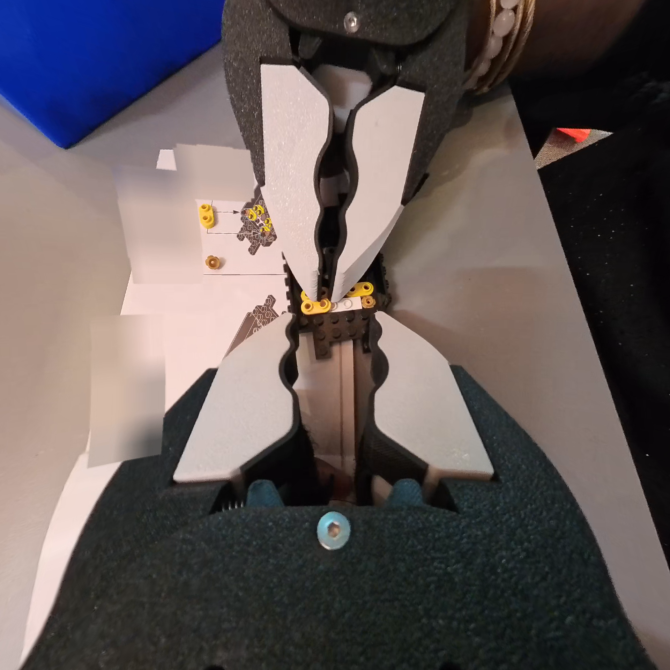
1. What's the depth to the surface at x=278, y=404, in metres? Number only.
0.080
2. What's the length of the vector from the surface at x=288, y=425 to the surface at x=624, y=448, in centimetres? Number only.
17.3
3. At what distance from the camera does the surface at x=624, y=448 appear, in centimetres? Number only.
14.0
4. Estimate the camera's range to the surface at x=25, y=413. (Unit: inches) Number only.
5.5
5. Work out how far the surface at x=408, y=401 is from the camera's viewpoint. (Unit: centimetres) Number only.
8.0
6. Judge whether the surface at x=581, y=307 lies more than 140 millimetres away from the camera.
Yes
